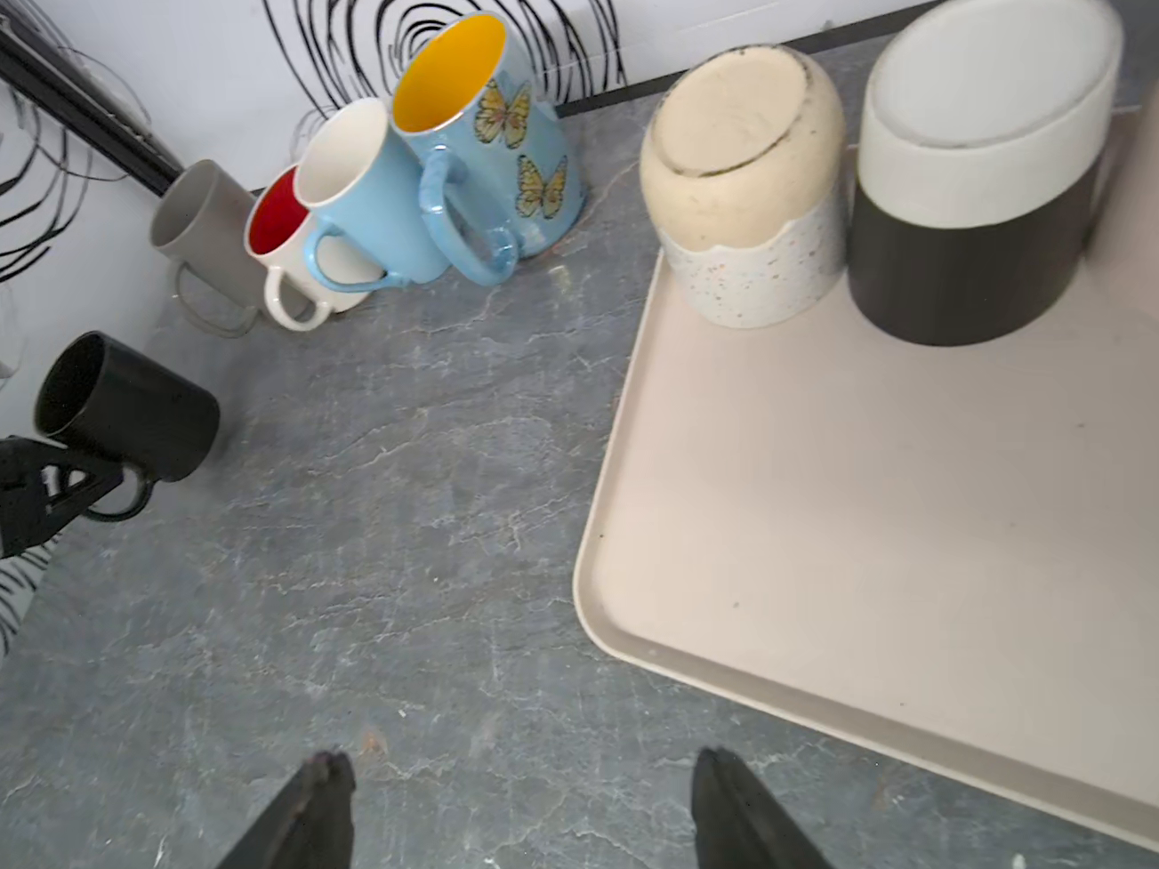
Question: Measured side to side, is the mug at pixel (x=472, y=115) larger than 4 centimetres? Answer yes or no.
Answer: Yes

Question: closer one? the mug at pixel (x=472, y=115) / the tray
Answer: tray

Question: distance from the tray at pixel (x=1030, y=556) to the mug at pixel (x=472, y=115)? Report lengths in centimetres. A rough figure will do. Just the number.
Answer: 32

